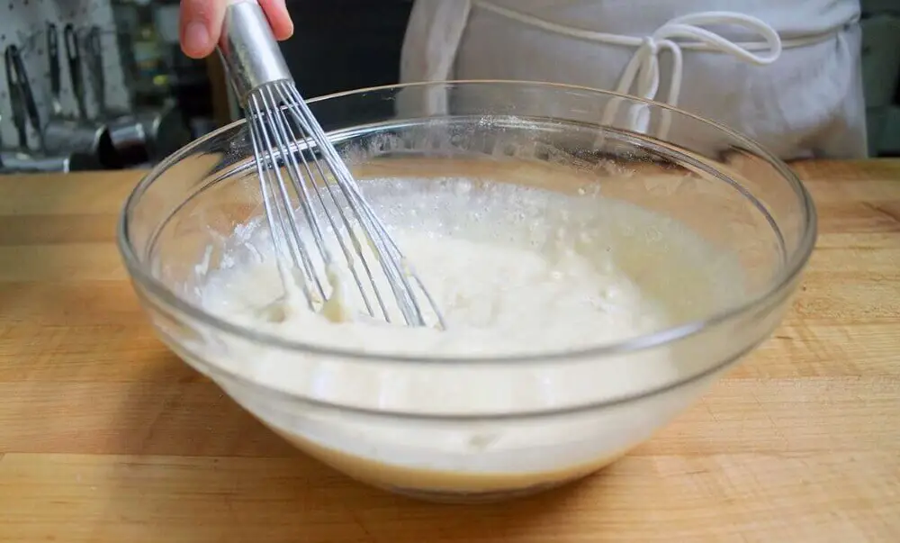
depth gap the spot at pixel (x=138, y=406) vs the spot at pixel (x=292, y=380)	11.9 centimetres
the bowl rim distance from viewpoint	41.6 centimetres
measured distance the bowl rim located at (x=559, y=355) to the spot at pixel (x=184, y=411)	21.5 centimetres
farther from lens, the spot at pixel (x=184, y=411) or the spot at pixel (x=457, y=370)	The spot at pixel (x=184, y=411)
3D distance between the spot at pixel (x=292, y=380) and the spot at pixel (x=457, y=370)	6.5 centimetres
